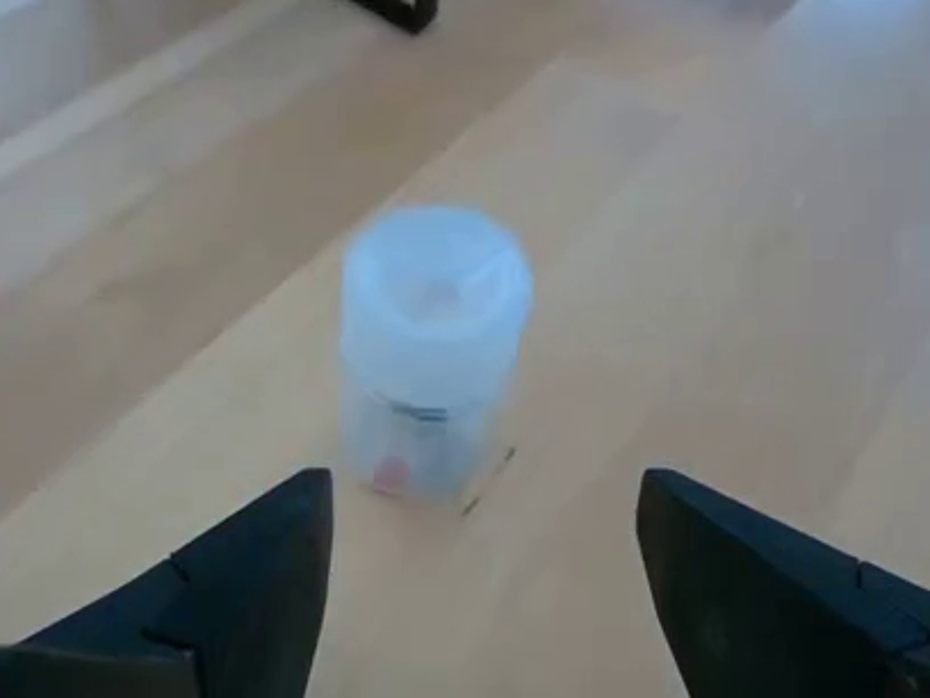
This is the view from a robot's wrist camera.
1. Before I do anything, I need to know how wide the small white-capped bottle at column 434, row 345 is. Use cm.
I'd put it at 3.2 cm.
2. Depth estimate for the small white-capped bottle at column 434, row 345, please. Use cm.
It's 11.9 cm away.
